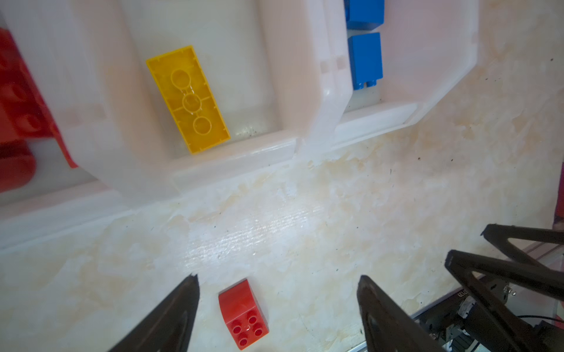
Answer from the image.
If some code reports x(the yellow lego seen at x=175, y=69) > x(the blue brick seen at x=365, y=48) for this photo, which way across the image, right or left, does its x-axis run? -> left
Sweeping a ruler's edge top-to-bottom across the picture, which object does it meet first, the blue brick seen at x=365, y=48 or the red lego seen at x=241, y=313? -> the blue brick
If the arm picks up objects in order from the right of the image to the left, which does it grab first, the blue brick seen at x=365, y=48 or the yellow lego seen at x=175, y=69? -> the blue brick
